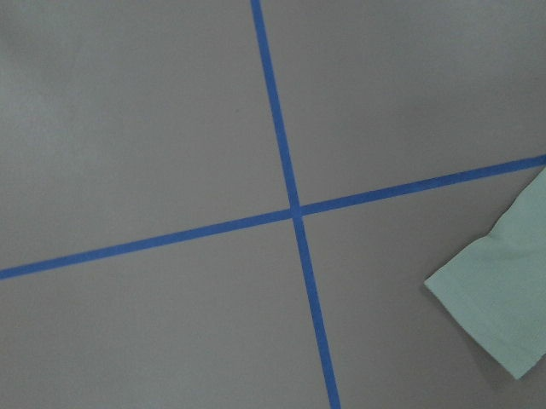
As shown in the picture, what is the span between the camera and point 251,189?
1.306 ft

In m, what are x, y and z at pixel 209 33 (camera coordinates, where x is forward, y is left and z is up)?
(0.413, 0.067, 0.180)

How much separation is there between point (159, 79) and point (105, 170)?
11.0 centimetres

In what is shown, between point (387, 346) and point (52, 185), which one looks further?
point (52, 185)

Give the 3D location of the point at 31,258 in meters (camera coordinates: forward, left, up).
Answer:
(0.409, 0.250, -0.054)

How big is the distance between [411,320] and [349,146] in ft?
0.585

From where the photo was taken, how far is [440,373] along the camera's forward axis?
14.69 inches

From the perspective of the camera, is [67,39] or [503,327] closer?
[503,327]

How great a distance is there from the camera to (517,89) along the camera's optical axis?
388 millimetres

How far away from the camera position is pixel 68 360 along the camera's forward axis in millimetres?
398

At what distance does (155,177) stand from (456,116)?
0.307 m

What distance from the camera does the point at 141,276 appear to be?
15.72 inches

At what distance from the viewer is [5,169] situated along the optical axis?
41.7cm

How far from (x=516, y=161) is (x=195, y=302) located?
1.121ft

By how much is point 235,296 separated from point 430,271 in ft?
0.623

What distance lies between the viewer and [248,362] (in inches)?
15.20

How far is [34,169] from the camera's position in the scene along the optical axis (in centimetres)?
41.5

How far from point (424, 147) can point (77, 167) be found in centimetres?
35.3

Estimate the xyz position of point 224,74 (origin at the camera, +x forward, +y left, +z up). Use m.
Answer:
(0.409, 0.050, 0.136)

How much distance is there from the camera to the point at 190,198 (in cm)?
40.2

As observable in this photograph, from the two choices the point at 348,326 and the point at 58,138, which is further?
the point at 58,138
